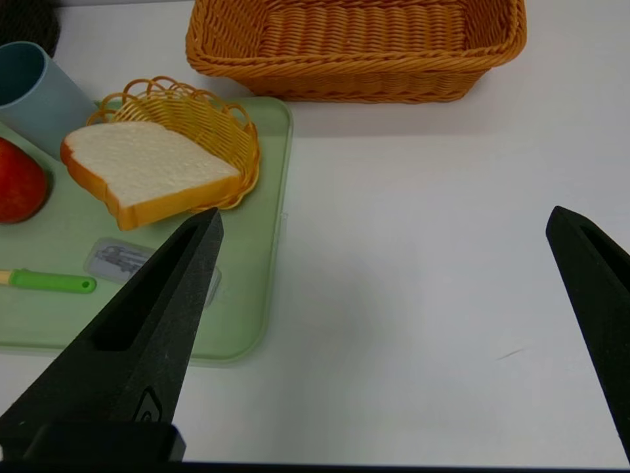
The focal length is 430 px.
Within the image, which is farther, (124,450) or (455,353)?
(455,353)

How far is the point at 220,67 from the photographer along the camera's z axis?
36.7cm

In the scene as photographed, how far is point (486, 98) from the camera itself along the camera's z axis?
41.2cm

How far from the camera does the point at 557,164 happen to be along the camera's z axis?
372 millimetres

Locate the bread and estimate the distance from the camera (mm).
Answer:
(146, 170), 342 mm

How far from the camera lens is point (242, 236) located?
39.7cm

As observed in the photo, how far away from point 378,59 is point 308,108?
11.7cm

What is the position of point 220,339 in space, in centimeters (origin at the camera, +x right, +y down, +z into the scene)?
(-7.8, 8.7, 36.4)

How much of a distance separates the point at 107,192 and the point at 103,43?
0.296 meters

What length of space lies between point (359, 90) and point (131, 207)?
0.232 meters

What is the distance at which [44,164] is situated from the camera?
0.467 m

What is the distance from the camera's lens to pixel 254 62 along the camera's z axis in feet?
1.190

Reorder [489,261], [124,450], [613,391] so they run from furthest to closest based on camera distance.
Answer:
[489,261] > [613,391] > [124,450]

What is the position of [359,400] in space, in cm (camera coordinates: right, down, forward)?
(3.5, 12.7, 32.7)

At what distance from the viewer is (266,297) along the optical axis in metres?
0.370

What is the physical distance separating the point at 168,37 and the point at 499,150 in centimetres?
39.4

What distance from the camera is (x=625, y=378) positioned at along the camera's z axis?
7.8 centimetres

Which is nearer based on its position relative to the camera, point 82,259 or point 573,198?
point 573,198
